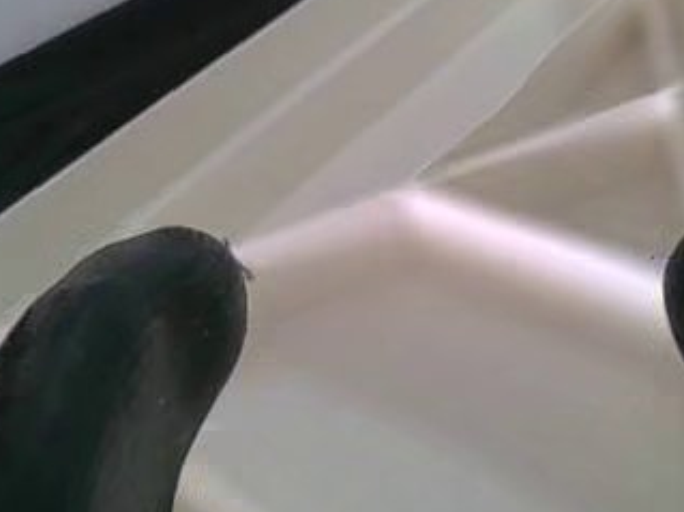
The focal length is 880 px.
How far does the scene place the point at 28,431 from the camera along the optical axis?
63mm

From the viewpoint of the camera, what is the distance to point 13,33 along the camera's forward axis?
0.461 meters

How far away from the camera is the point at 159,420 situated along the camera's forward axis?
7.9 centimetres

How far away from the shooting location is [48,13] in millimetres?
467

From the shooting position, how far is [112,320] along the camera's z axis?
0.243 ft

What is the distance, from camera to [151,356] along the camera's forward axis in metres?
0.077

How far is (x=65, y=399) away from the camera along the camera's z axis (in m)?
0.066

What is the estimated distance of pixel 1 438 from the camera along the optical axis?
0.062 m

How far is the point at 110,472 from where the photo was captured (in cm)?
6.7
